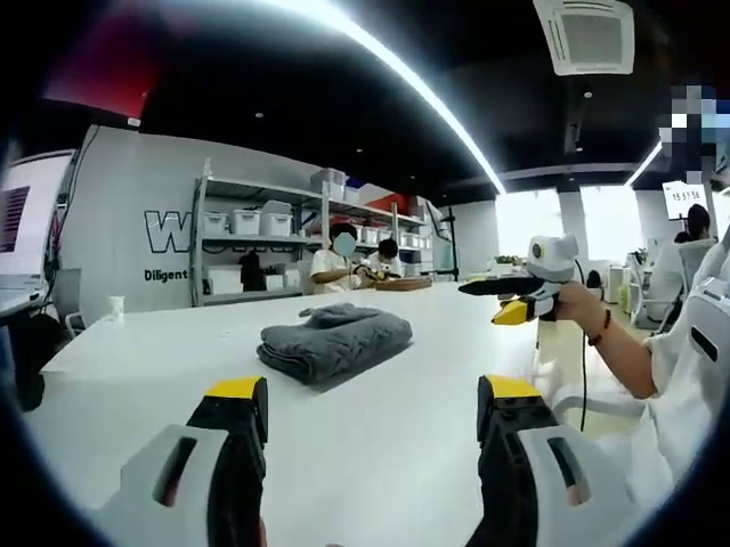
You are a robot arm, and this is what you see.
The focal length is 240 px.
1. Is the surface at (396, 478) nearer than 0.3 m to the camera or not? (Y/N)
Y
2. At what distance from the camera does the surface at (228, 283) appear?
~2.10 m
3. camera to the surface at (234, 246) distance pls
~2.52 m
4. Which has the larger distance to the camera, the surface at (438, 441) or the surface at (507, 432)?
the surface at (438, 441)
